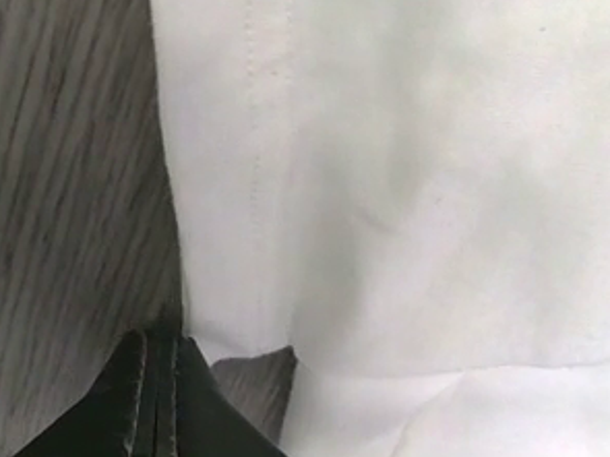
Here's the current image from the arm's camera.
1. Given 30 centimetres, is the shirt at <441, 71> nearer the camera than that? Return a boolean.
True
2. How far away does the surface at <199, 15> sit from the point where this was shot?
11.9 centimetres.
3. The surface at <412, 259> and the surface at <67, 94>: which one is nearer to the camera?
The surface at <67, 94>.
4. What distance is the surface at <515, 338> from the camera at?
16.6 centimetres.
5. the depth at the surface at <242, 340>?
15.2 centimetres.
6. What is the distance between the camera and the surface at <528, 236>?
15.4 centimetres.
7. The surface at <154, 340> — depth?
13.7 centimetres.
